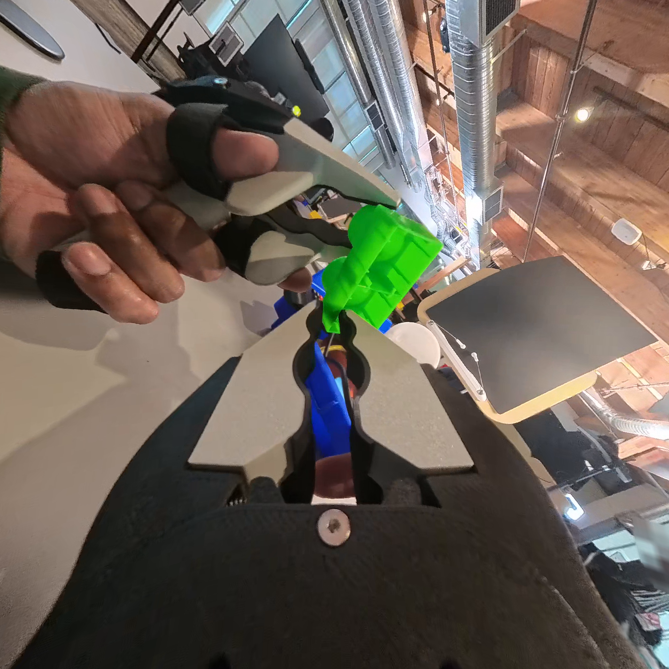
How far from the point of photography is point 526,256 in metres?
4.707

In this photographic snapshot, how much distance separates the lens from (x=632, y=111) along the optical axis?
96.71 inches

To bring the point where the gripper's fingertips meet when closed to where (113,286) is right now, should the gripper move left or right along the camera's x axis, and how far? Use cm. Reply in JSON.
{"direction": "left", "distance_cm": 9.7}

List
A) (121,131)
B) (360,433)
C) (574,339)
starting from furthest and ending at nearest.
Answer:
(574,339), (121,131), (360,433)

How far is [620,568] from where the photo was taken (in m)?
2.204

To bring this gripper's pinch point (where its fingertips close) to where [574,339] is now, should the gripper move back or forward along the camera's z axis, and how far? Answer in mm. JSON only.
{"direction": "forward", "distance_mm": 446}

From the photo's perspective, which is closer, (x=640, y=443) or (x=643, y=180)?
(x=643, y=180)

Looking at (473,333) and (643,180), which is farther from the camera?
(643,180)

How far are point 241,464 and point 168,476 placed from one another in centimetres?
1.5

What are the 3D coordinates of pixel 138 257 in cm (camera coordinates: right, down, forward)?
(-9.0, -3.5, 12.9)

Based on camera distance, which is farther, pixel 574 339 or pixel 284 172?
pixel 574 339

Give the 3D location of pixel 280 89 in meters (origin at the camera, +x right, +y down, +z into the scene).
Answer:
(-0.863, -3.911, 4.472)

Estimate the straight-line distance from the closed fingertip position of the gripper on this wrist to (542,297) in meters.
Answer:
0.709

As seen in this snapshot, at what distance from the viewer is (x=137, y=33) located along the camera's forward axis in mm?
3545

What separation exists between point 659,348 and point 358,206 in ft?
16.290

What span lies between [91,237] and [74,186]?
0.107 ft

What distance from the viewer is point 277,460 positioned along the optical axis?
0.219 feet

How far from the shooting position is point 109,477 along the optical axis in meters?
0.132

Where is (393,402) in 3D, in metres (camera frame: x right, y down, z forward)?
(0.017, 0.020, 0.080)

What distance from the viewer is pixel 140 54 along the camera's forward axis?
7.763 ft

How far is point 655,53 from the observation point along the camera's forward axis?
1867 mm

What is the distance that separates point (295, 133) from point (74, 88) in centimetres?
9.2

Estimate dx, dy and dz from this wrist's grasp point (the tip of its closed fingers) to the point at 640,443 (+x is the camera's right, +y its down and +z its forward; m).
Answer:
(4.962, 1.778, 4.391)

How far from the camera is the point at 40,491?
11.1 centimetres

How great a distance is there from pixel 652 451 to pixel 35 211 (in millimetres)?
7067

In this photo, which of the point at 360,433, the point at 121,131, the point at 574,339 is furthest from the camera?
the point at 574,339

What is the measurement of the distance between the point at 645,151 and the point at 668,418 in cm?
354.5
